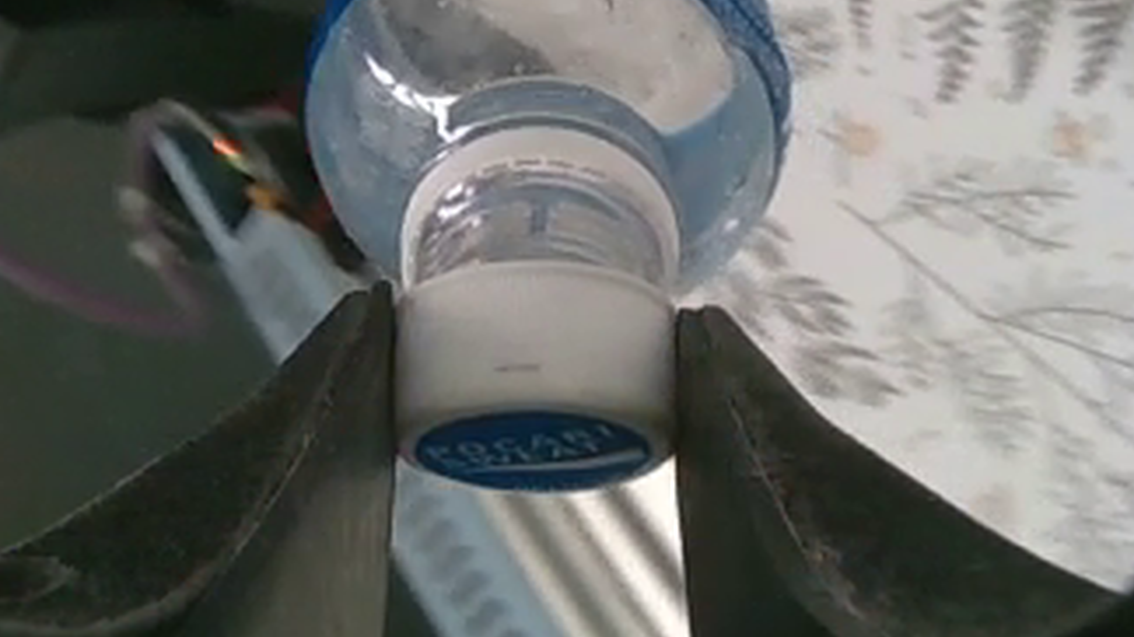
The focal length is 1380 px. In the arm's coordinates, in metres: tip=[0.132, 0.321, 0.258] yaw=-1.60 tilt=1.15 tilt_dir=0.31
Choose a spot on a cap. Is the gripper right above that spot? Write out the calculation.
Cap: pixel (533, 365)
Where the gripper would land: (540, 325)
Offset right in the picture ≈ 0.010 m
Offset up in the picture ≈ -0.005 m
Picture right, in the arm's axes = (cos(yaw), sin(yaw)) = (cos(-1.60), sin(-1.60)) = (-0.029, -1.000)
Picture up, in the arm's axes = (-sin(yaw), cos(yaw)) = (1.000, -0.029)
Move = offset right × picture right + offset up × picture up = 0.010 × (-0.029, -1.000) + (-0.005) × (1.000, -0.029) = (-0.005, -0.010) m
Target = tip + move = (0.132, 0.321) + (-0.005, -0.010) = (0.127, 0.311) m
Distance to move = √((-0.005)² + (-0.010)²) = 0.011 m
Lined up (within 0.02 m)? 0.011 < 0.02, so yes
